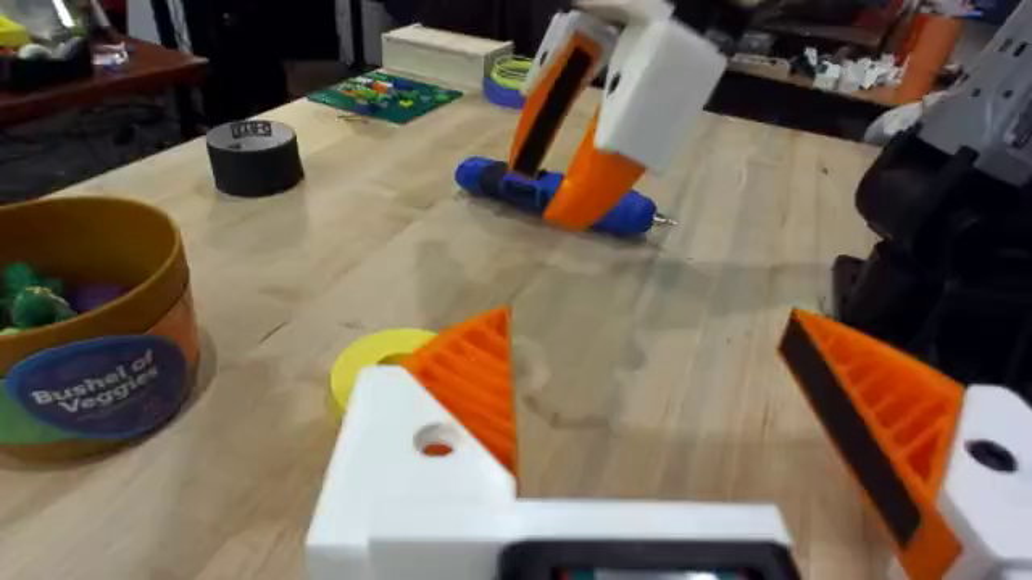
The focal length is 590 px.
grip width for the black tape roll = 8.1 centimetres
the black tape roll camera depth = 57.4 centimetres
